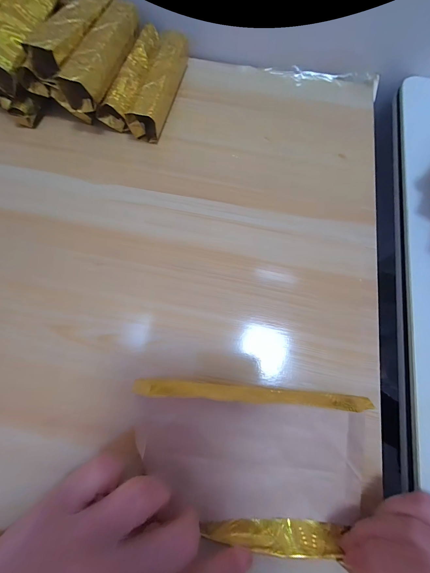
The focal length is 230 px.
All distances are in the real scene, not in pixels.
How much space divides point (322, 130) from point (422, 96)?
0.374ft

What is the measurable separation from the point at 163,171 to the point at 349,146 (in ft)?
0.661

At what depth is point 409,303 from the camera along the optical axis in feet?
0.610

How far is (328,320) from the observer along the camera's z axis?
0.195 metres

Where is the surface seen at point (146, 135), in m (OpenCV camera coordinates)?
(-0.073, -0.161, 0.244)

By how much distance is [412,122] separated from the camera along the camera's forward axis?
24.5 cm

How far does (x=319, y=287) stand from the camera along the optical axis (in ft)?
0.667

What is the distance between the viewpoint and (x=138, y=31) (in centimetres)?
25.1

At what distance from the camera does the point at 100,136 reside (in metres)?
0.250

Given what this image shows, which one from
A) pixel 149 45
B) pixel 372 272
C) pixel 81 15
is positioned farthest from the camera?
pixel 149 45

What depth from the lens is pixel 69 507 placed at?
4.35 inches

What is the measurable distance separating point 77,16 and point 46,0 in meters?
0.042

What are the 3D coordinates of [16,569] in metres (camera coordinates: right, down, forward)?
(-0.089, 0.127, 0.103)

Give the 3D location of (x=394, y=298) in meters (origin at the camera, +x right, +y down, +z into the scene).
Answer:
(0.159, 0.011, 0.203)

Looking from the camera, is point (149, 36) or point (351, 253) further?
point (149, 36)

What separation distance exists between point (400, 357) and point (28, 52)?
41.0 centimetres

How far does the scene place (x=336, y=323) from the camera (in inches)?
7.59

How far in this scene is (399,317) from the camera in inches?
7.59

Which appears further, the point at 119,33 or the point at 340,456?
the point at 119,33

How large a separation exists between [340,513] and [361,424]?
0.187ft

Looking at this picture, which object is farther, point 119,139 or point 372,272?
point 119,139

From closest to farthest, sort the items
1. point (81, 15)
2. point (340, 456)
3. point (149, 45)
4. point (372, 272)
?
1. point (340, 456)
2. point (372, 272)
3. point (81, 15)
4. point (149, 45)

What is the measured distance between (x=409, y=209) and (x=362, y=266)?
0.236 ft
